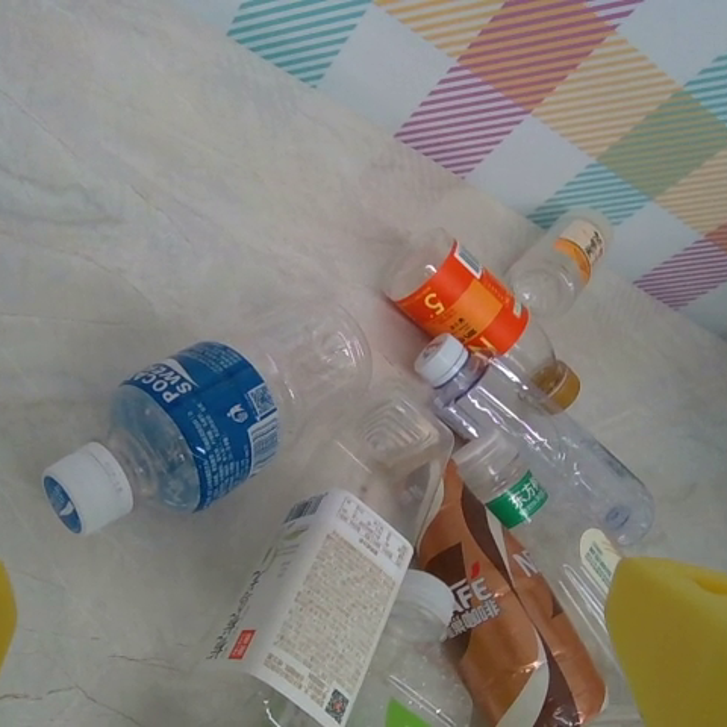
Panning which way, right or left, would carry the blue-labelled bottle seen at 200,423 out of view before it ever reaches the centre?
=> Right
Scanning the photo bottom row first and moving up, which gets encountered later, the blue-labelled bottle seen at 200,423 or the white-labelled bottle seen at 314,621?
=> The blue-labelled bottle
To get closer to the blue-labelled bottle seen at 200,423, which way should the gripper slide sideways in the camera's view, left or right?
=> Left
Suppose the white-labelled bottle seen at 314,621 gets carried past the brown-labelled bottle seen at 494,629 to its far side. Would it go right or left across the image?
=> Right
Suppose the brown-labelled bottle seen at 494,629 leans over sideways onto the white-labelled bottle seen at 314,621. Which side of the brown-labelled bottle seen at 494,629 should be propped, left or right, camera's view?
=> Left
